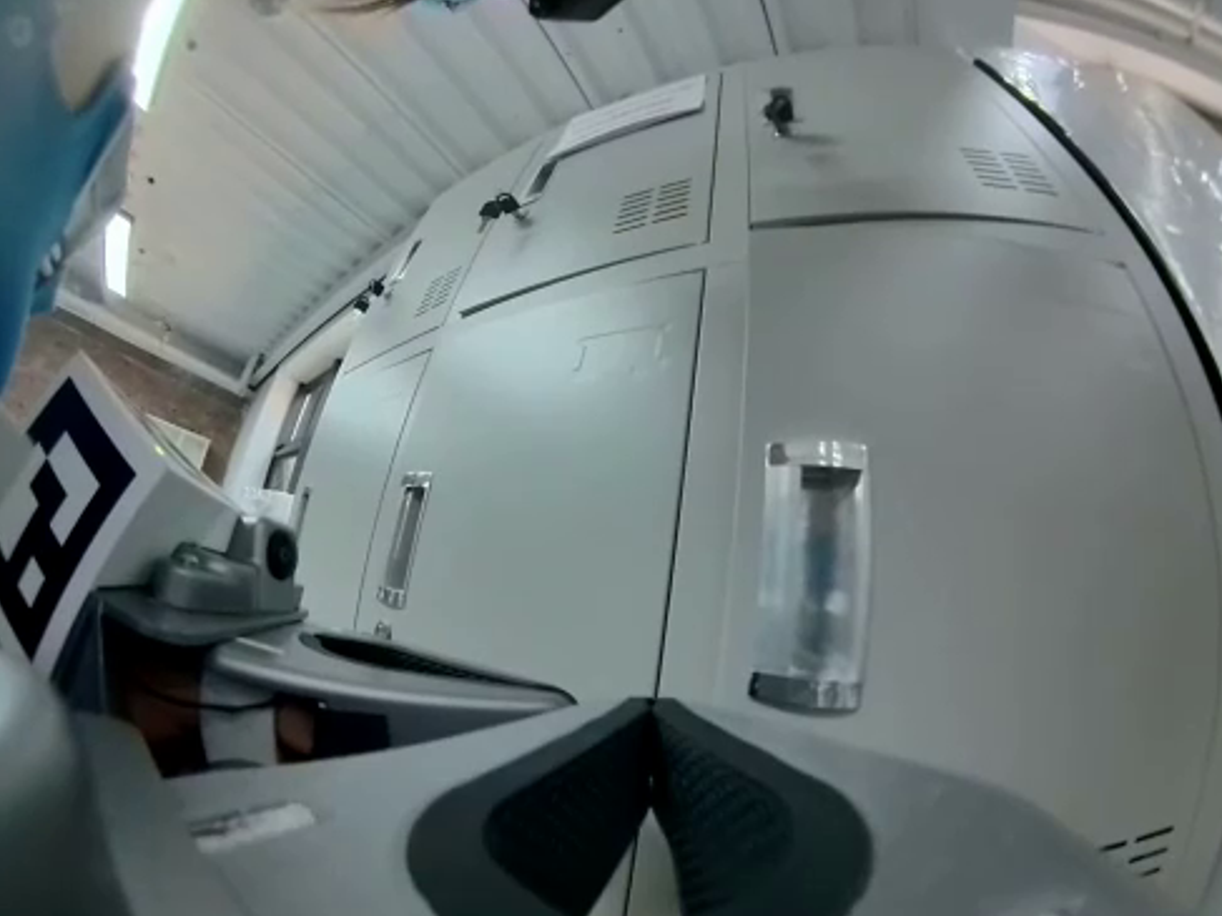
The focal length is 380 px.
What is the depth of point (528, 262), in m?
0.33
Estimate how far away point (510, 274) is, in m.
0.33
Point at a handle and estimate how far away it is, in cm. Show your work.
Position in the image: (816, 483)
Endpoints: (761, 571), (868, 579)
Apparent span = sqrt((868 - 761)**2 + (579 - 571)**2) = 107 px
Real span ~ 4.7 cm
Depth = focal length * real span / apparent span = 380 * 4.7 / 107 = 16.7 cm
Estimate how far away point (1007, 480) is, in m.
0.13
